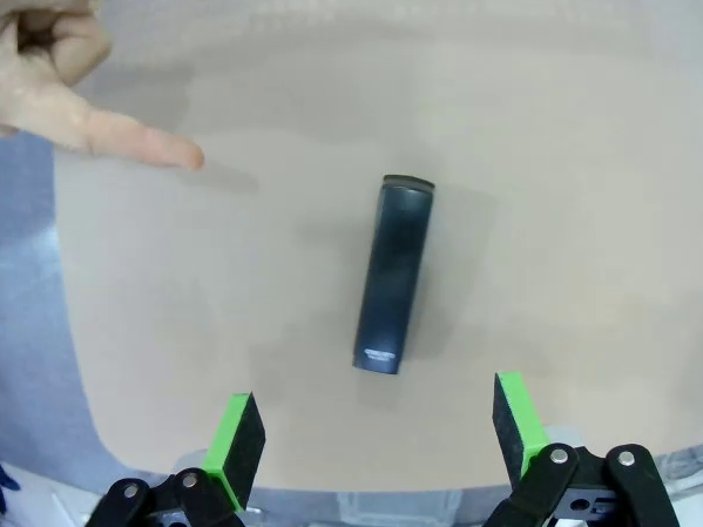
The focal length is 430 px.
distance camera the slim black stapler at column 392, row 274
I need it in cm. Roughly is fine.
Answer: 23cm
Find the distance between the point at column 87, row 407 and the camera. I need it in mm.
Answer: 1408mm
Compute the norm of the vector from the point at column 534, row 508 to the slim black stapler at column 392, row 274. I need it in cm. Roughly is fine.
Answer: 16cm
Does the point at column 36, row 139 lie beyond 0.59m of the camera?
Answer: yes
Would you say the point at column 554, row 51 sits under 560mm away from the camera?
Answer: yes
